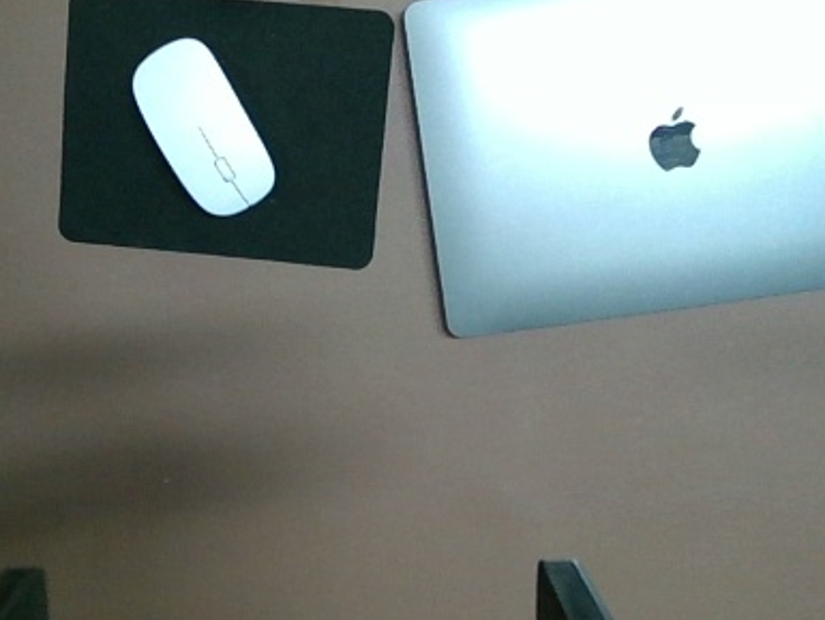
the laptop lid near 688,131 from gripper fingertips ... 43.2 cm
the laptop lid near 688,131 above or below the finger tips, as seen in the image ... above
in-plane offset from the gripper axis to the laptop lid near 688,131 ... 21.8 cm right, 11.5 cm up
